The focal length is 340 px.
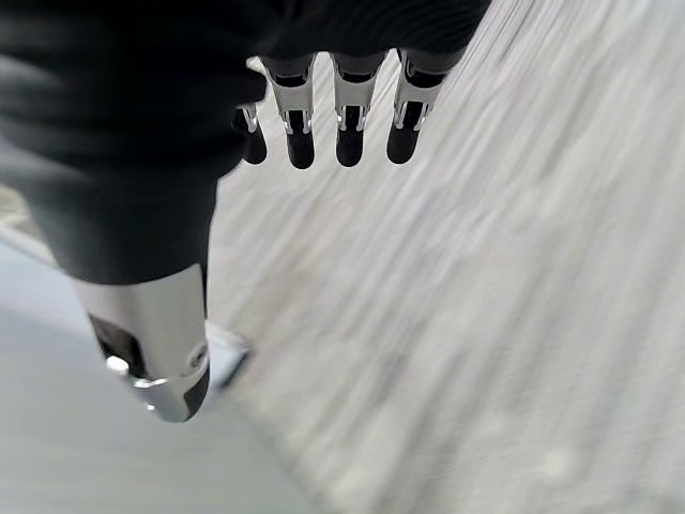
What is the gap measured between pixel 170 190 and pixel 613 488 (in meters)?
0.732

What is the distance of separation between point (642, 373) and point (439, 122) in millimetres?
925

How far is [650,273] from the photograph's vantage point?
2.016 feet

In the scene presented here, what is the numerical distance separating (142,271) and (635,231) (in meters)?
0.886

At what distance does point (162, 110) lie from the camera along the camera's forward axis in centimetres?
5.8

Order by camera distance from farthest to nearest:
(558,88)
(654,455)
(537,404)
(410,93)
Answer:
(558,88), (537,404), (654,455), (410,93)

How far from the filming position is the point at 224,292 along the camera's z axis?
1.375 meters

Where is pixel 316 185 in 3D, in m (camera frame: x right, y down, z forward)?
(-0.032, -0.355, 1.389)

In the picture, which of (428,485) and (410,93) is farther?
(428,485)

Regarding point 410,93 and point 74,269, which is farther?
point 410,93

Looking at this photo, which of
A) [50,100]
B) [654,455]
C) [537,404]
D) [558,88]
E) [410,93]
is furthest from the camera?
[558,88]

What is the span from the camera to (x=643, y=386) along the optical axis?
1.786 feet

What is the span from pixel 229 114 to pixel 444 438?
75.1 centimetres

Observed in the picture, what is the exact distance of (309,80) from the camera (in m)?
0.135

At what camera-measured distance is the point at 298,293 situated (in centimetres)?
112.9

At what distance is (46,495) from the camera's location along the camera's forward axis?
0.336m

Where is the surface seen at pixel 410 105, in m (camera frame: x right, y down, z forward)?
(0.033, -0.063, 0.129)

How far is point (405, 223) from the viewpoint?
102.0 cm

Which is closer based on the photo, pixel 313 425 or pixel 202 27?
pixel 202 27

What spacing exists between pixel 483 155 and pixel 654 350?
638mm

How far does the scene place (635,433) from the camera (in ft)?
1.716

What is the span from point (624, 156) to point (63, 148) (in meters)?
1.021

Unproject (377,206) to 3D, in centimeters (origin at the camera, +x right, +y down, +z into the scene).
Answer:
(17.8, -22.1, 112.8)
